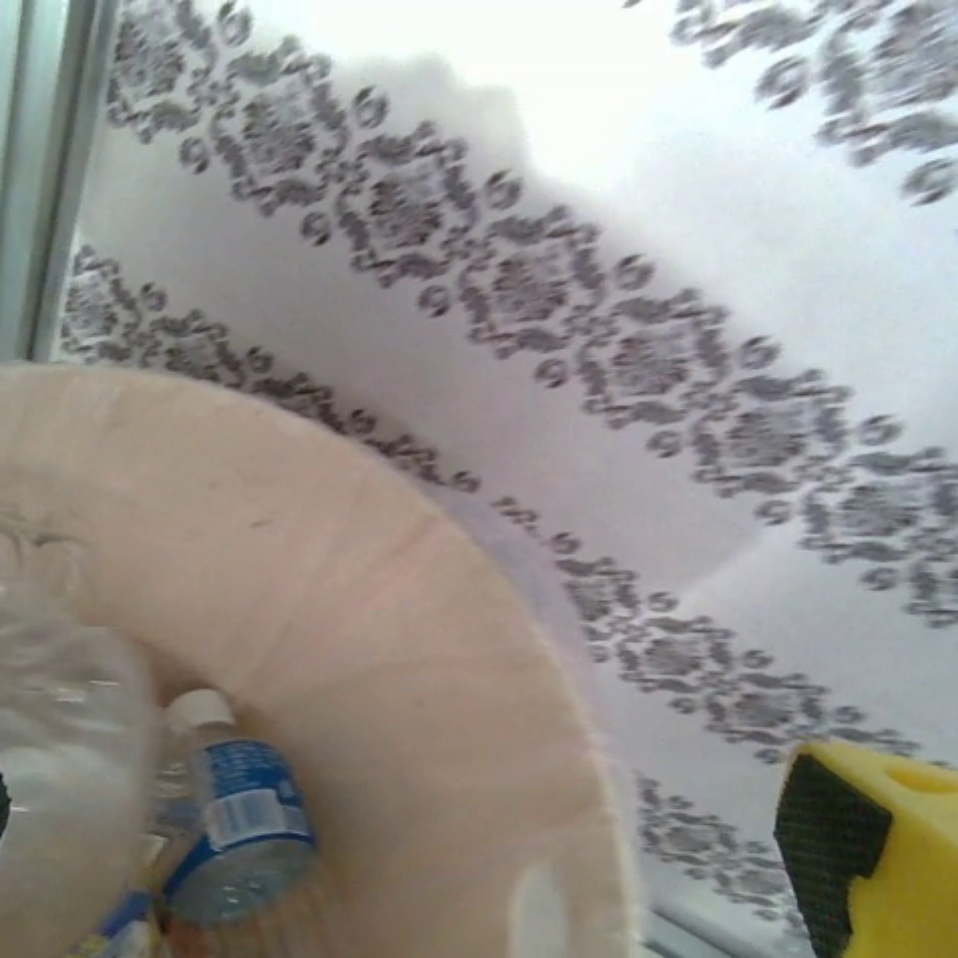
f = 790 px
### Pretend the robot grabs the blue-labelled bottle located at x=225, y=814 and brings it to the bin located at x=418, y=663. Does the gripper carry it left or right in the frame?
right

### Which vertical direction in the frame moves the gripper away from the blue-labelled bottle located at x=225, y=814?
up

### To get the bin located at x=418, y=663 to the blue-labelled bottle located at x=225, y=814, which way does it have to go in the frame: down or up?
down

